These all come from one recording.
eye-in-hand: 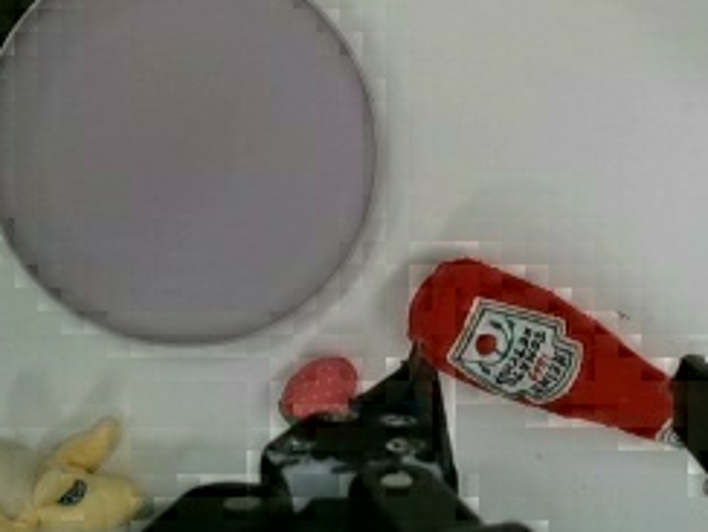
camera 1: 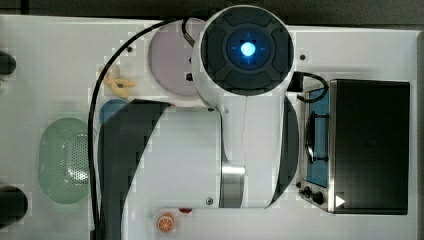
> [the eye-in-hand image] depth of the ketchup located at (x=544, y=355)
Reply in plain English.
In camera coordinates, the ketchup located at (x=544, y=355) has a depth of 52.3 cm.
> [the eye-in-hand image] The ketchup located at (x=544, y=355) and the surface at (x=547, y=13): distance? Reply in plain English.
From the ketchup located at (x=544, y=355) to the surface at (x=547, y=13) it is 22.5 cm.
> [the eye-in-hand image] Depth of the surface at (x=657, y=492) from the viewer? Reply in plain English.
The picture puts the surface at (x=657, y=492) at a depth of 58.0 cm.
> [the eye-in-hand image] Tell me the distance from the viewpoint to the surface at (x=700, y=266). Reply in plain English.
The surface at (x=700, y=266) has a depth from the camera of 57.2 cm.
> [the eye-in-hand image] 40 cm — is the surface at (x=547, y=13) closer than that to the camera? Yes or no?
No.
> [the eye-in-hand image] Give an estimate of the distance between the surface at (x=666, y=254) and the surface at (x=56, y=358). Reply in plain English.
The surface at (x=666, y=254) and the surface at (x=56, y=358) sit about 39.3 cm from each other.
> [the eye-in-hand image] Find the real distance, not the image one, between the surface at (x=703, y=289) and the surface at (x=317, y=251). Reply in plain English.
Measured in 3D, the distance from the surface at (x=703, y=289) to the surface at (x=317, y=251) is 25.0 cm.
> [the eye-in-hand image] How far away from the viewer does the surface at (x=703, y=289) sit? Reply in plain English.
The distance between the camera and the surface at (x=703, y=289) comes out to 57.2 cm.
